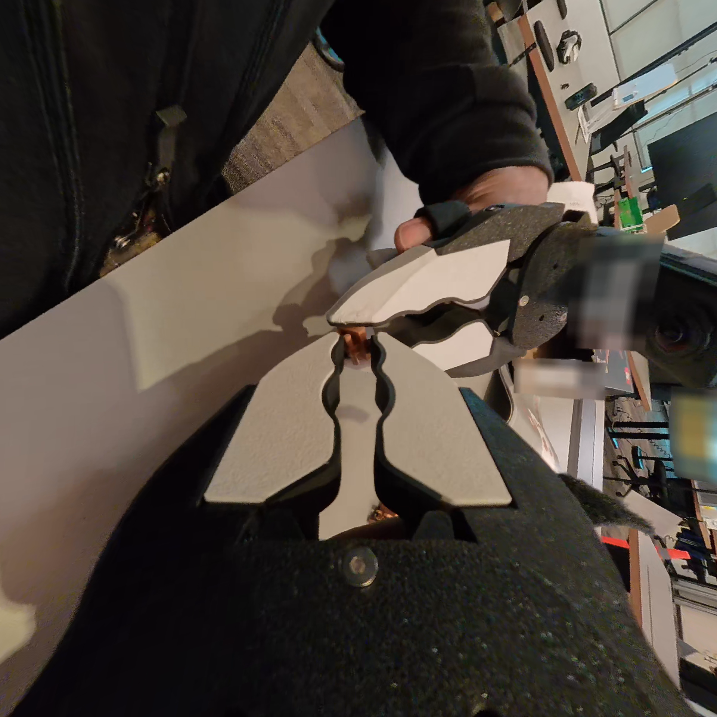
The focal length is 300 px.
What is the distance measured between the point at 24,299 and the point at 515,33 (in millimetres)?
3350

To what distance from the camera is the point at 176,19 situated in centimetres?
8.9

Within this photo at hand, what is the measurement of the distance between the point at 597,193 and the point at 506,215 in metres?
5.130

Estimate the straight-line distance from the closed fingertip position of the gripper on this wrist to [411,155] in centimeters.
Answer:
15.9

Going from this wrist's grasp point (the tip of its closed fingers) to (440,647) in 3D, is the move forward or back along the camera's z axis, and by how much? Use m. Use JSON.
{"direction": "back", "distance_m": 0.102}

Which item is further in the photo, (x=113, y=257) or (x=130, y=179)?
(x=113, y=257)

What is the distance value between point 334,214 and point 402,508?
0.222 metres

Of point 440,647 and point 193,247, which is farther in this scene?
point 193,247

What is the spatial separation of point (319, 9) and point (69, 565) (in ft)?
0.880

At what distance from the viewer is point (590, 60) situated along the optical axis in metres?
4.650

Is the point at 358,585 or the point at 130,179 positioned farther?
the point at 130,179

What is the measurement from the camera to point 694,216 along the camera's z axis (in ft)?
13.818

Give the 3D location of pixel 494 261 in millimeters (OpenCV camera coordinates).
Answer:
(67, -47, 147)

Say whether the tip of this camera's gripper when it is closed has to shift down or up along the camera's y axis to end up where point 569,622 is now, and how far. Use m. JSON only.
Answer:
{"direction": "down", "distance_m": 0.048}

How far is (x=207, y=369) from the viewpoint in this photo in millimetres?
160

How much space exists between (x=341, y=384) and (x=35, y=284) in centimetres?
15.8

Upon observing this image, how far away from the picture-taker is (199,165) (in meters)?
0.149

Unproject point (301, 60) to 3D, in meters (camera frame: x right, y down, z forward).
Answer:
(-0.270, -1.421, 1.434)

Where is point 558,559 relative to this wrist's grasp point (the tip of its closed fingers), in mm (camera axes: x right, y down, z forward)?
(37, 46, -89)

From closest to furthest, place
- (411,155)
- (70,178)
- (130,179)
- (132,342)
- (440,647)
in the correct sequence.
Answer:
(440,647) < (70,178) < (130,179) < (132,342) < (411,155)

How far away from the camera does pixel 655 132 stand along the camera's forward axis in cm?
425.7

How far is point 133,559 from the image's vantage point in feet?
0.175

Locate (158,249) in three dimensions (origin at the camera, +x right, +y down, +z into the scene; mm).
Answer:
(-101, -55, 152)

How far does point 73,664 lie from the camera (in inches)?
1.66

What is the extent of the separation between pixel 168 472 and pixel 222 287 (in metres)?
0.127

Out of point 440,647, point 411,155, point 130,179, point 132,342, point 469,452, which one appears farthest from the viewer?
point 411,155

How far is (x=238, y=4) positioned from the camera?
0.104 meters
